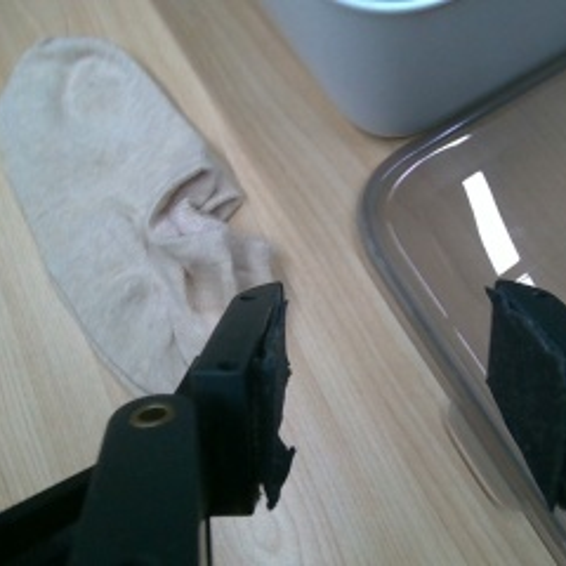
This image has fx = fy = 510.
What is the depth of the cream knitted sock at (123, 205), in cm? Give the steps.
True size ≈ 8.4 cm
Edge pixels: (44, 257), (206, 151)
Size in the image = √((206 − 44)² + (257 − 151)²) = 194 px
Distance from the camera = focal length × true size / size in the image = 510 × 8.4 / 194 = 22.1 cm
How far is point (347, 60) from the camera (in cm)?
17.3
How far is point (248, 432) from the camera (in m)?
0.071
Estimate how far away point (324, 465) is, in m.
0.188
